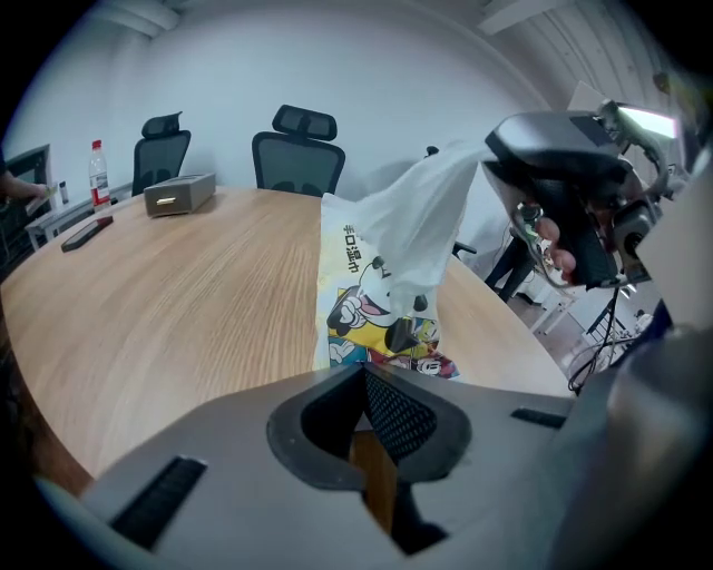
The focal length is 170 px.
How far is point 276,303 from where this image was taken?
148 mm

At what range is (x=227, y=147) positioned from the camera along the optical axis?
94.3 cm

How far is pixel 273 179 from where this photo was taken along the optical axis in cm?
76.1

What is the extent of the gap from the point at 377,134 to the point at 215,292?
154.0 cm

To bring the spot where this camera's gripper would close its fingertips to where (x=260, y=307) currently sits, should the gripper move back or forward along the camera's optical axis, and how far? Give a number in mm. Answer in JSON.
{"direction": "forward", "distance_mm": 28}

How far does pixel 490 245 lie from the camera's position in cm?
178.9

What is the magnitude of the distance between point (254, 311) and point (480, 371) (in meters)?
0.224

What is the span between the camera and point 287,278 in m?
0.181

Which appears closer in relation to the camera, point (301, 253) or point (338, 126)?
point (301, 253)

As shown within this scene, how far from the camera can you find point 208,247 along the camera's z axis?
0.188 metres

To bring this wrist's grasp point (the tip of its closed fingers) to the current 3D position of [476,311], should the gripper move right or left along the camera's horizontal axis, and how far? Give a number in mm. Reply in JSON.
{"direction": "right", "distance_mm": 173}

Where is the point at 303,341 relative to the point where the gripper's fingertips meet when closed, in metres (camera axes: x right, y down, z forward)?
(-0.051, -0.007, 0.015)

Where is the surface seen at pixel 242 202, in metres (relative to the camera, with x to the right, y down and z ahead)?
(-0.328, -0.227, 0.392)

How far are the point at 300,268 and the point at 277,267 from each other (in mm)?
27

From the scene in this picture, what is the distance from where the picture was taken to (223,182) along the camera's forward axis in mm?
1097

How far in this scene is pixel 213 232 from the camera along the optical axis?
0.224m

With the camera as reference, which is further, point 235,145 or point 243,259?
point 235,145

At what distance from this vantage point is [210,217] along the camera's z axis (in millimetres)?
266

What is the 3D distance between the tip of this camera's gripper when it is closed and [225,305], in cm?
13.3

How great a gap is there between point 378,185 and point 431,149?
51.9 centimetres

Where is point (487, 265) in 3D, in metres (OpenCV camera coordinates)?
(1.736, -0.229, 1.945)

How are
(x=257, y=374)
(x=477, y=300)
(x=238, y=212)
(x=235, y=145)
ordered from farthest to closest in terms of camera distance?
(x=235, y=145) > (x=238, y=212) > (x=477, y=300) > (x=257, y=374)

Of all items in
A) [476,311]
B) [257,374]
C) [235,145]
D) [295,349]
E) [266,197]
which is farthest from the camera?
[235,145]

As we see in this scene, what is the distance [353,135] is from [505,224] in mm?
1992

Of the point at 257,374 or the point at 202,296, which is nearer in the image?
the point at 257,374

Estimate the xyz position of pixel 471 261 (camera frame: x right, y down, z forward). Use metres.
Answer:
(1.417, -0.269, 1.874)

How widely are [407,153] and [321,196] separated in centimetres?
88.7
